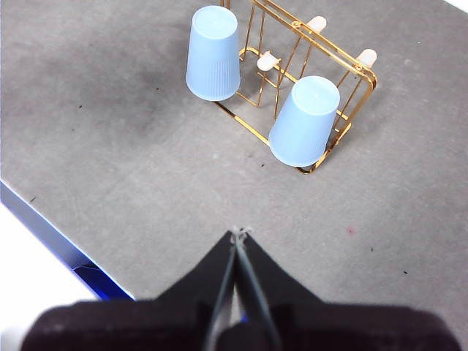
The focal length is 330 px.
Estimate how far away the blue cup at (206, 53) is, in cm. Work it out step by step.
Actual span ≈ 6.3 cm
Edges: (189, 53), (238, 53)
Span in pixels = 238 - 189 = 49 px
Distance = focal length · actual span / span in pixels = 330 · 6.3 / 49 = 42.4 cm
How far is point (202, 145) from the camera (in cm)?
50.9
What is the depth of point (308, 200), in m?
0.49
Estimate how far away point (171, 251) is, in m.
0.45
